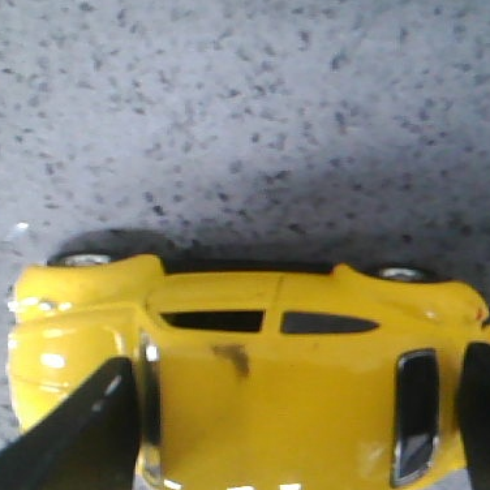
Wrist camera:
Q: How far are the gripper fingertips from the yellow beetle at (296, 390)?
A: 10 millimeters.
